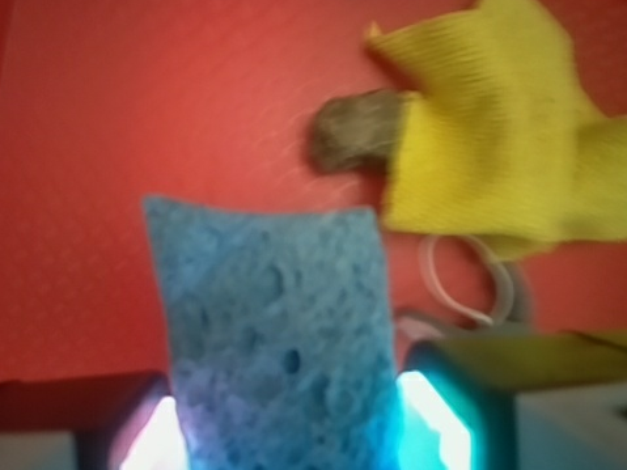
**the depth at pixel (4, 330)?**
15.8cm.

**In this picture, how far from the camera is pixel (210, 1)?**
15.8cm.

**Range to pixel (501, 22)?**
15.9cm.

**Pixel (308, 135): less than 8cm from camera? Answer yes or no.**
No.

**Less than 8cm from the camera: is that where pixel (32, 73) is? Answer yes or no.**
No.

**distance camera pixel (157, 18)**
15.6cm.

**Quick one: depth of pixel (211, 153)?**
16.3cm.

